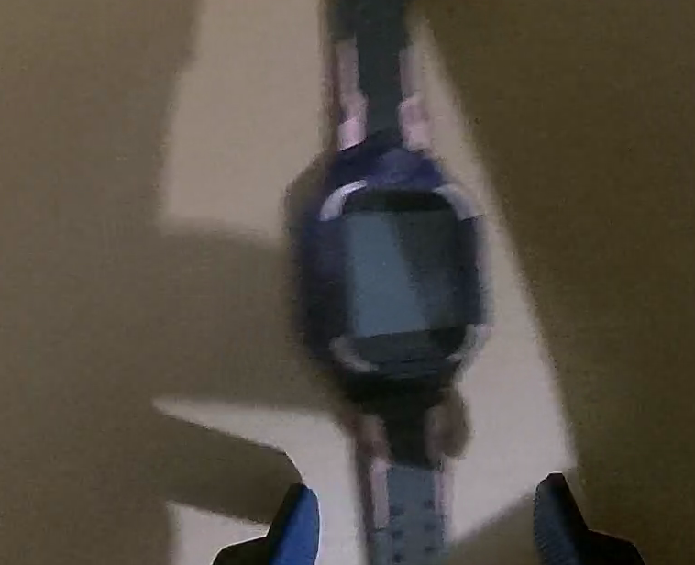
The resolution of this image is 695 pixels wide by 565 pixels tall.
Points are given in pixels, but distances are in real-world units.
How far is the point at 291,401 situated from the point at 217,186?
0.184ft

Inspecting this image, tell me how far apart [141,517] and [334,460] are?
5.2 cm

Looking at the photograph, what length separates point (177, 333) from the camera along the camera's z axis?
132 millimetres

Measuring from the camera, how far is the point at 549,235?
14.5 centimetres

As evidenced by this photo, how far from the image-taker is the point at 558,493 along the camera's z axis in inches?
4.03

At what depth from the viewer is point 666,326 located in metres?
0.119

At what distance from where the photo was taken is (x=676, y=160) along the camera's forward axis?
0.343 ft

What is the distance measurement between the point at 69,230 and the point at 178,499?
2.77 inches

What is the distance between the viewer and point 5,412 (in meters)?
0.117

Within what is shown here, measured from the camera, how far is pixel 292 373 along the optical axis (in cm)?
13.9

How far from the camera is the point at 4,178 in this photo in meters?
0.121

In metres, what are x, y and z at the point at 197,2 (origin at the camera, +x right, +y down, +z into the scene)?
(-0.043, -0.077, 0.138)

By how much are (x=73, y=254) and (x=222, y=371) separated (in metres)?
0.047

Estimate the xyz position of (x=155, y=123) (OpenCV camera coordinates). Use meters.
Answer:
(-0.049, -0.041, 0.133)

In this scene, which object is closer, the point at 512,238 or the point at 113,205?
the point at 113,205

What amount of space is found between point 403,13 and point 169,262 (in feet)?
0.307

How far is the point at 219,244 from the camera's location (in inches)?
5.35

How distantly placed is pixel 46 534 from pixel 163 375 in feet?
0.169

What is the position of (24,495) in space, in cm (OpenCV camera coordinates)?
(-8.2, 4.8, 11.6)

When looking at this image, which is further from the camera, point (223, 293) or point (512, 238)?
point (512, 238)

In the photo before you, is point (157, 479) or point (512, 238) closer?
point (157, 479)
